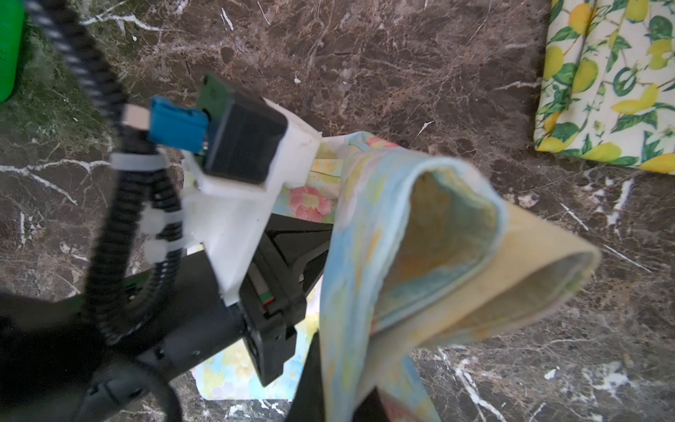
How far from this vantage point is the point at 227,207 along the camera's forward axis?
0.355ft

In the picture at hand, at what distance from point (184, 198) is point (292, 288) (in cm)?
6.3

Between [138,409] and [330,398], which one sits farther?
[138,409]

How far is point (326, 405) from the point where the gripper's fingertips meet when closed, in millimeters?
31

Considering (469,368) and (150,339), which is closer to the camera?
(150,339)

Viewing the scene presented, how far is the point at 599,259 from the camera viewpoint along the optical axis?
204mm

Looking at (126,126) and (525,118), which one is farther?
(525,118)

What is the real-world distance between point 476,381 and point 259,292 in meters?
0.229

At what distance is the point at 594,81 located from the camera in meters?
0.176

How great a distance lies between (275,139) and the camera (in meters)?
0.094

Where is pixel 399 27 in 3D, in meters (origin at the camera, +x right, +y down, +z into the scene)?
(0.059, -0.164, 0.227)

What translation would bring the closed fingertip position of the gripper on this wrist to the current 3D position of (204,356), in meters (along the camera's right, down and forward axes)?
(-0.068, 0.021, 0.028)

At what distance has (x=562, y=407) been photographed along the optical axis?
0.211 m

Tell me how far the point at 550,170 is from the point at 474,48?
0.405ft

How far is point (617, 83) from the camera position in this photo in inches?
6.83

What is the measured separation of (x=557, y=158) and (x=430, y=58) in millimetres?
140

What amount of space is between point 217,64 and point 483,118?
0.278 meters

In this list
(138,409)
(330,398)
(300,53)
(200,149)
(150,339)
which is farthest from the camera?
(138,409)

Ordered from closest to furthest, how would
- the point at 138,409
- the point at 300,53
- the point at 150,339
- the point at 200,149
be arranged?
the point at 200,149 → the point at 150,339 → the point at 300,53 → the point at 138,409

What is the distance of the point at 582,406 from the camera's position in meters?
0.208

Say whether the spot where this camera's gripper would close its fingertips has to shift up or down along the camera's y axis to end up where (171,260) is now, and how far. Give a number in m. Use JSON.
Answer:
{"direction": "up", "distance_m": 0.030}

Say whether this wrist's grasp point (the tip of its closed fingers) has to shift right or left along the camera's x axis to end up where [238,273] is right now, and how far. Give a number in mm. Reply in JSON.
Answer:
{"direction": "left", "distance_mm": 46}

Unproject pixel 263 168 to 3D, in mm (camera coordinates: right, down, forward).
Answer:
(-31, -16, 97)

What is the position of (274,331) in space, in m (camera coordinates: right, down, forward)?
(-0.030, 0.053, 0.110)

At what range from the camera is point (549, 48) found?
0.197 metres

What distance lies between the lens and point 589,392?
20.7 cm

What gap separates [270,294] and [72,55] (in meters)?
0.103
